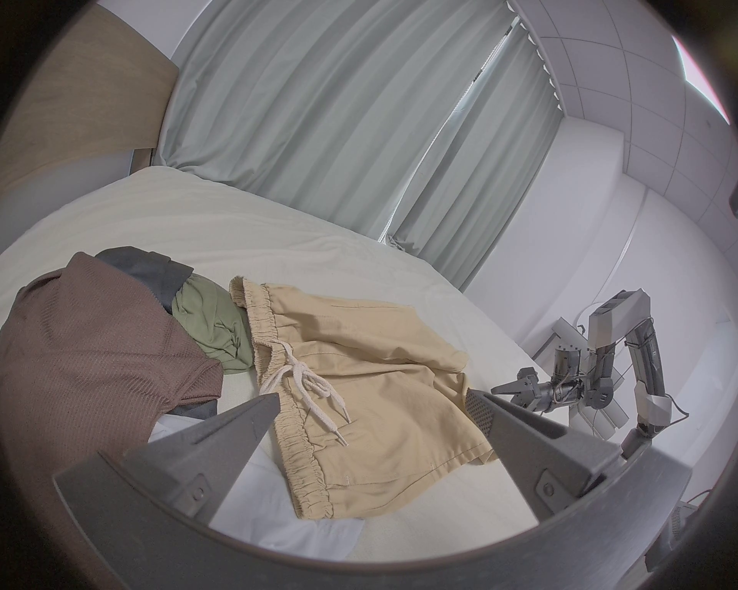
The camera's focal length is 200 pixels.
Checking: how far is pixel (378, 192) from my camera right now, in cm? 118.2
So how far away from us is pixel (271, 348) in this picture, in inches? 7.9
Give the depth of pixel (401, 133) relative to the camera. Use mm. 978
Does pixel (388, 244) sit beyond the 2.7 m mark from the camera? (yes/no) no
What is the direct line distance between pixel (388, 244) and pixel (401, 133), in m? 0.759
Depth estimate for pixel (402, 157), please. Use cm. 108.0
